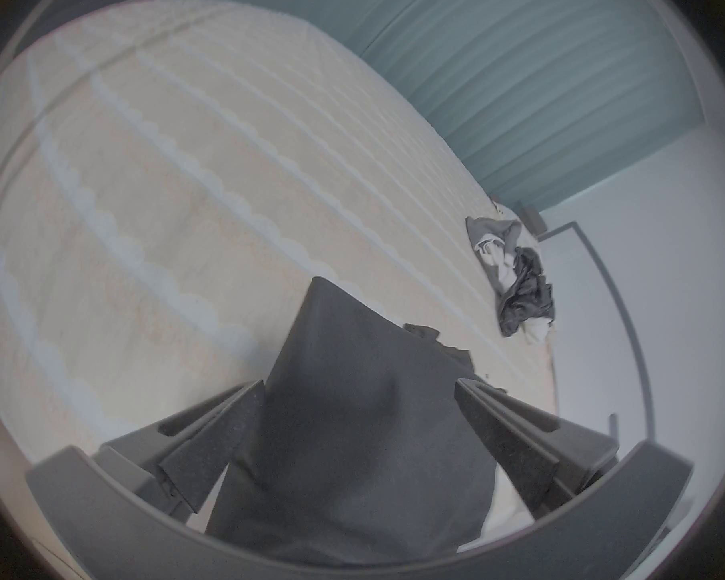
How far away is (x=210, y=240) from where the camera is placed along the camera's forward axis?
0.372 ft

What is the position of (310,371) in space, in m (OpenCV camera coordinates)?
(-0.030, 0.047, 0.114)

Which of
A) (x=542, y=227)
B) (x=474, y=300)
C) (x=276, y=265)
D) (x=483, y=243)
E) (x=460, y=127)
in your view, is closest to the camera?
(x=276, y=265)

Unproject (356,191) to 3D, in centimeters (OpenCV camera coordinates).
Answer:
(-0.7, -11.5, 22.8)

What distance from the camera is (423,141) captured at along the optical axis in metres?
0.56

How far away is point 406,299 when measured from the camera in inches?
8.65

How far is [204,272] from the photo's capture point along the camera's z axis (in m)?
0.11

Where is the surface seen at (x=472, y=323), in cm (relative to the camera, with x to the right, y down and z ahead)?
(17.9, 5.5, 31.3)

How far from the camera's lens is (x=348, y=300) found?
6.06 inches

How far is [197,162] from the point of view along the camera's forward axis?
117 millimetres

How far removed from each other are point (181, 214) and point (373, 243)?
17.3 cm

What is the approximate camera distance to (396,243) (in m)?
0.24

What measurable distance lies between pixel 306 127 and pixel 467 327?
357mm

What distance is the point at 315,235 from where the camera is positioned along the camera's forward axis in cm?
17.1

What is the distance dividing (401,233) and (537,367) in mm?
743

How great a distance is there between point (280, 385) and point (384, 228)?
0.646 ft

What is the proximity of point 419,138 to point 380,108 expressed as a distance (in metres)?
0.18

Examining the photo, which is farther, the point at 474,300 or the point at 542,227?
the point at 542,227

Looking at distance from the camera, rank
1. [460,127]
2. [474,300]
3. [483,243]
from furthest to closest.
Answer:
[460,127]
[483,243]
[474,300]

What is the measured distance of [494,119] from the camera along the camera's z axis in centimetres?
94.7

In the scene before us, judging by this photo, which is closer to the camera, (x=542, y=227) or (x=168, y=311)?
(x=168, y=311)

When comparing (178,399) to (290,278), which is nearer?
(178,399)
